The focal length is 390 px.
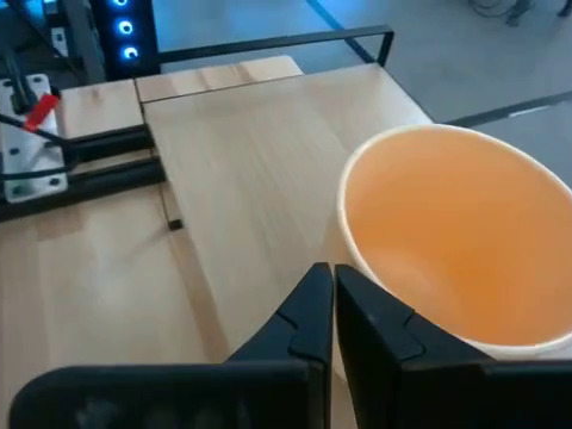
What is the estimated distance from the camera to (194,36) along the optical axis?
6.656 feet

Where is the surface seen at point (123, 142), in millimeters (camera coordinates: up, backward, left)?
(78, -427, 175)

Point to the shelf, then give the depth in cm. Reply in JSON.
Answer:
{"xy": [247, 154], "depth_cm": 25.3}

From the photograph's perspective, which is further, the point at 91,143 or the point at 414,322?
the point at 91,143

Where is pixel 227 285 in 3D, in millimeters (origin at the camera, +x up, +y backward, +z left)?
(-36, -197, 29)

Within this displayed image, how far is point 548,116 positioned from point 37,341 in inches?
90.32

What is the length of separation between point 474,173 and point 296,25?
230.0 cm

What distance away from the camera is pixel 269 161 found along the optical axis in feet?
0.822

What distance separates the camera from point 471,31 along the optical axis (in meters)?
2.388

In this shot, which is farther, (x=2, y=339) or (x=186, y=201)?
(x=2, y=339)

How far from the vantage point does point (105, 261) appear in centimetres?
36.0

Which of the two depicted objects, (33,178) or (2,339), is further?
(33,178)

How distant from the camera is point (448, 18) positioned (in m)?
2.461

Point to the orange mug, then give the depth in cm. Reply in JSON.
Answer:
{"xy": [476, 238], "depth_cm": 16.3}

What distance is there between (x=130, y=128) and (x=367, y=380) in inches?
17.06

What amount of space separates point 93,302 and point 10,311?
0.063 meters

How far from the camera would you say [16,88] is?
0.424m

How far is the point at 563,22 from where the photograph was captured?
8.559 feet

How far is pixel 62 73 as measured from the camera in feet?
4.685
